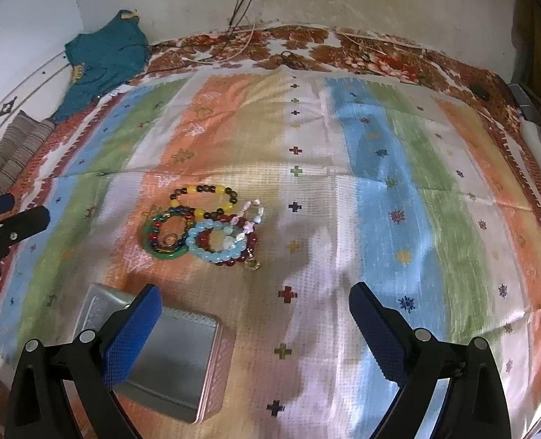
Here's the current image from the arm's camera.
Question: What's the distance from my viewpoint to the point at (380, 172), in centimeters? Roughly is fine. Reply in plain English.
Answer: The camera sees the point at (380, 172) at a depth of 32 centimeters.

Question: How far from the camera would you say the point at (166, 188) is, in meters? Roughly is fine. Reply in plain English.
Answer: Measured from the camera, the point at (166, 188) is 0.32 meters away.

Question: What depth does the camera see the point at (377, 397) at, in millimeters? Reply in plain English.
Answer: From the lens, the point at (377, 397) is about 162 millimeters away.

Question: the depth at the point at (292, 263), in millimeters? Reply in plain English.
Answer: Looking through the camera, the point at (292, 263) is about 254 millimeters away.

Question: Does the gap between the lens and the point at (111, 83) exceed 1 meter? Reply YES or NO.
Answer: NO

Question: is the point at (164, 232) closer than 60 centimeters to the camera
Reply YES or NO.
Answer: YES

